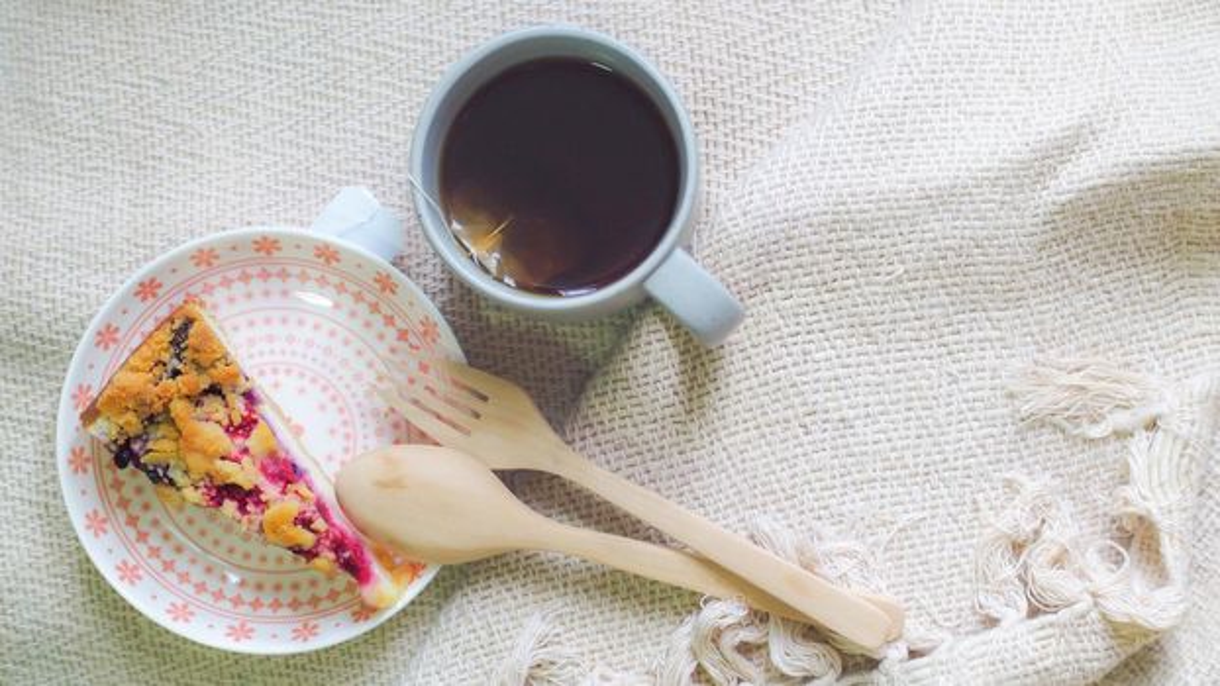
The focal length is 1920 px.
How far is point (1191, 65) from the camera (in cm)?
67.3
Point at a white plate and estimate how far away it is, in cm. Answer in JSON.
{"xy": [316, 385], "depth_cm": 68.8}
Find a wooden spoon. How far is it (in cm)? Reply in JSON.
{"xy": [501, 524], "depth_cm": 65.3}
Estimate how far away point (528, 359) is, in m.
0.700
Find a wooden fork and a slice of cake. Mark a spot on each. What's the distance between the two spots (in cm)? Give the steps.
Wooden fork: at (538, 445), depth: about 66.2 cm
Slice of cake: at (230, 453), depth: about 66.6 cm
Gap across the image: about 10.7 cm
Depth gap = 66.6 - 66.2 = 0.4 cm
Total distance = sqrt(gap across the image^2 + depth gap^2) = sqrt(10.7^2 + 0.4^2) = 10.7 cm
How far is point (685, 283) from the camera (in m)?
0.619
